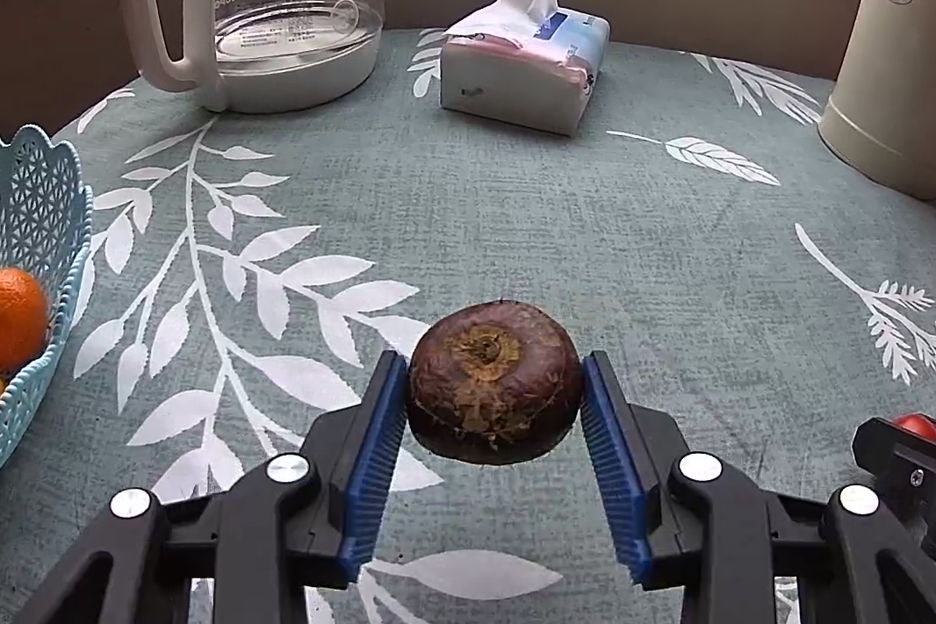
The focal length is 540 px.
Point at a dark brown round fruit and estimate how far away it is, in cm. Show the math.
Pixel: (493, 392)
Edge pixels: (407, 382), (584, 382)
Size in the image = 584 - 407 = 177 px
True size ~ 3.9 cm
Distance from the camera = focal length * true size / size in the image = 540 * 3.9 / 177 = 11.9 cm
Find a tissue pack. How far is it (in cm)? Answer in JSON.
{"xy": [527, 61], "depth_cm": 31.3}
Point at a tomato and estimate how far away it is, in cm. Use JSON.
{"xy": [918, 427], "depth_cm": 13.7}
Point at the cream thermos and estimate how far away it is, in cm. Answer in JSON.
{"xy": [922, 44], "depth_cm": 27.2}
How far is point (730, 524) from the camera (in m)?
0.064
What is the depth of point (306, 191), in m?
0.258
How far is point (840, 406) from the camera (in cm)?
17.3
